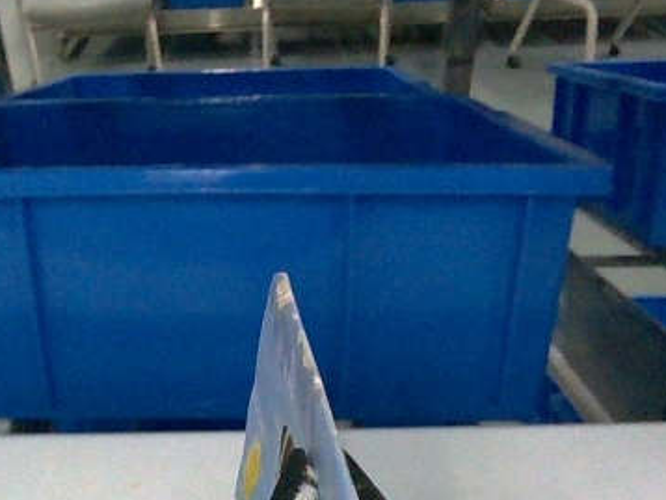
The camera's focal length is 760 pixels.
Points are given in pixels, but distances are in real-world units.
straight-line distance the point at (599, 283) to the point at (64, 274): 397 mm
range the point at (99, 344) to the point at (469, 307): 227 mm
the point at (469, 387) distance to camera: 481 mm
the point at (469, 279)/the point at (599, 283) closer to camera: the point at (469, 279)
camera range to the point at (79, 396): 463 mm
